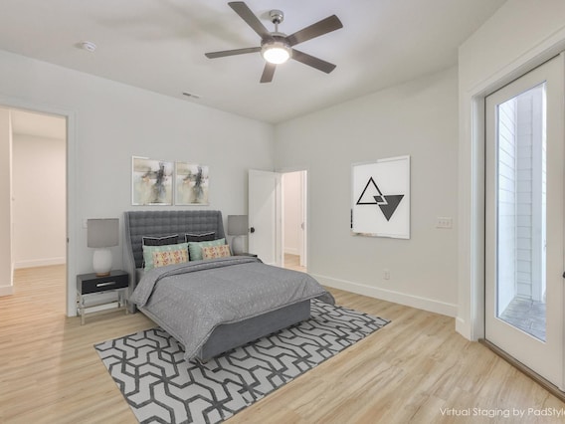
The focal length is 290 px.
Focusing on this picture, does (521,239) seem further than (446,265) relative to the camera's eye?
No

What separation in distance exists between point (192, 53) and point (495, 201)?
3548 mm

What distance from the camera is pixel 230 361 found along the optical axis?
8.56 ft

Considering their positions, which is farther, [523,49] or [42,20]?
[42,20]

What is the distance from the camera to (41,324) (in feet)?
11.3

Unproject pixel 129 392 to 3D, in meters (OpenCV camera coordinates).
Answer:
(-1.13, 1.33, 2.17)

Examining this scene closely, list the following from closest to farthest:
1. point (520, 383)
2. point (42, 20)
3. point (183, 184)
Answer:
point (520, 383) → point (42, 20) → point (183, 184)

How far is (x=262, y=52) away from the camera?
8.42 ft

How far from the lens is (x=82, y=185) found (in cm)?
381

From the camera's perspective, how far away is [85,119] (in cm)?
384

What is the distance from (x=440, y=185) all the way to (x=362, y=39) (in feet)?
6.67

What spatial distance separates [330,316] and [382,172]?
221 cm

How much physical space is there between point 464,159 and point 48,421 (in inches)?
160

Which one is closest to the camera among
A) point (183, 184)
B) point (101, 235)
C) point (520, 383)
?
point (520, 383)

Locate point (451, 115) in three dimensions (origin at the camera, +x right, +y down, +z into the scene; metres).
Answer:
(2.10, -1.19, 3.59)

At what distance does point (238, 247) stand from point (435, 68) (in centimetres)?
384

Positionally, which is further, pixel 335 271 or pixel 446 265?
pixel 335 271

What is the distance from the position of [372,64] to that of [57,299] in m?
5.55

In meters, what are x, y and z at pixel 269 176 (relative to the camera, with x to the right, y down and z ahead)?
(-0.27, -0.71, 5.89)

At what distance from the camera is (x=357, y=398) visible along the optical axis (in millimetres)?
2100

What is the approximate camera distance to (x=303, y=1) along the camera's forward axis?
2437mm

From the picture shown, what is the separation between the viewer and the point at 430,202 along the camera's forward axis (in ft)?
12.6

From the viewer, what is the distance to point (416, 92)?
12.9 feet
